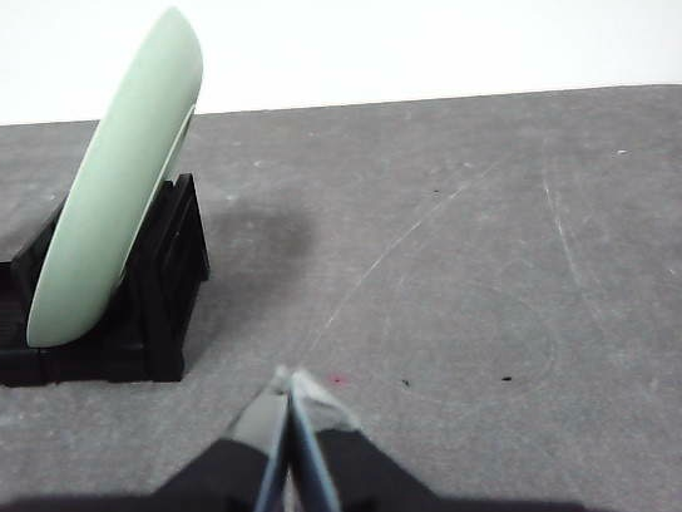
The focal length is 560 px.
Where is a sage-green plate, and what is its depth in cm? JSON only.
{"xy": [134, 147], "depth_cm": 23.3}
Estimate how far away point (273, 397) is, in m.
0.114
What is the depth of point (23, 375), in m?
0.320
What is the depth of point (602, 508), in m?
0.232
